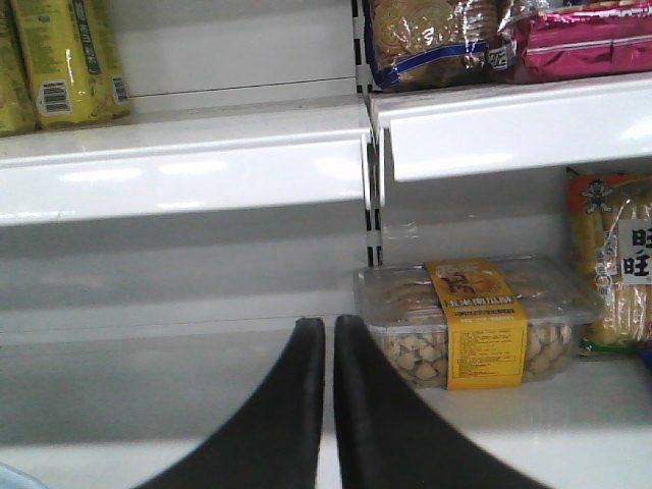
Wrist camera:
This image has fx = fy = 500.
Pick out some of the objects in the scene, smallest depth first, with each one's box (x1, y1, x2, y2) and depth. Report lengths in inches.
1. pink snack bag: [489, 0, 652, 84], 11.8 in
2. brown snack bag: [365, 0, 497, 91], 18.0 in
3. yellow food package: [11, 0, 111, 128], 18.4 in
4. clear plastic food container: [355, 257, 599, 387], 20.3 in
5. yellow food package: [568, 174, 652, 351], 21.4 in
6. yellow food package: [86, 0, 131, 118], 21.6 in

